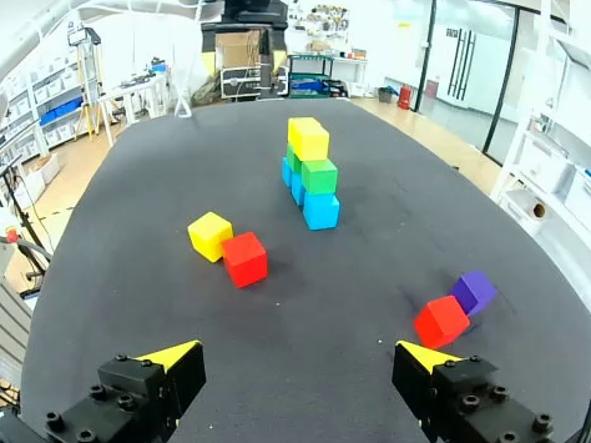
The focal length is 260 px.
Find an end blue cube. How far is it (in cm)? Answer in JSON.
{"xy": [321, 209], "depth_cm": 26.5}
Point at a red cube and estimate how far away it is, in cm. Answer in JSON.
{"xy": [243, 252], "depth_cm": 20.7}
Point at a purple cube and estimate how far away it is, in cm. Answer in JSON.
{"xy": [473, 290], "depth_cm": 19.6}
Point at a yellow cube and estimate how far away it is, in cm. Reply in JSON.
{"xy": [210, 230], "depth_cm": 22.2}
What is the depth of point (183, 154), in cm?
39.9
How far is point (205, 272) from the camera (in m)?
0.225
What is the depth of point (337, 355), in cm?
17.9
